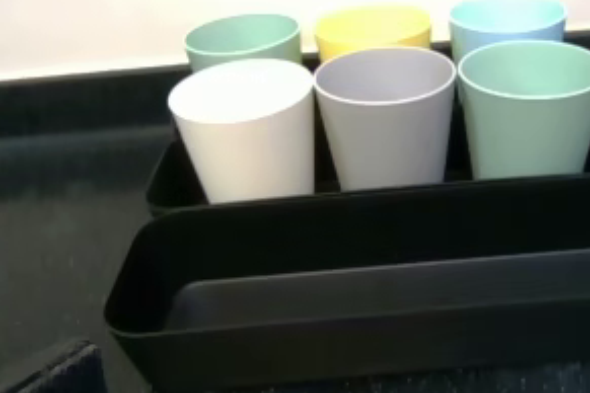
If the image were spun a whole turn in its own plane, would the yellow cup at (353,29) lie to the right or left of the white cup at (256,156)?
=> Right
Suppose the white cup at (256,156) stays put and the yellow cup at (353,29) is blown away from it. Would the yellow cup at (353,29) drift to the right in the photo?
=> Yes
